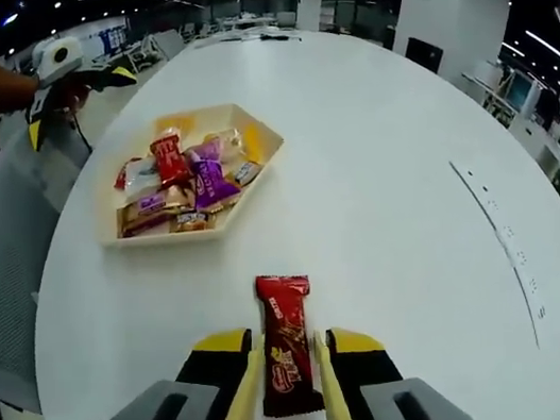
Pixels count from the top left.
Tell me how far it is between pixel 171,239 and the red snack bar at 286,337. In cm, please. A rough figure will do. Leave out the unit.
11
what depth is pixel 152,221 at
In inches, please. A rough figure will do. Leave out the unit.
7
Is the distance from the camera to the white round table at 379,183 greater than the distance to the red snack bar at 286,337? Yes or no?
Yes.
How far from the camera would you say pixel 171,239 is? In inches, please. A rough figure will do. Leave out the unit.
6
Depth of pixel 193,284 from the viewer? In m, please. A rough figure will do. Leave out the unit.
0.16
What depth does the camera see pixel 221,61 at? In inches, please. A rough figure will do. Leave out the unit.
23
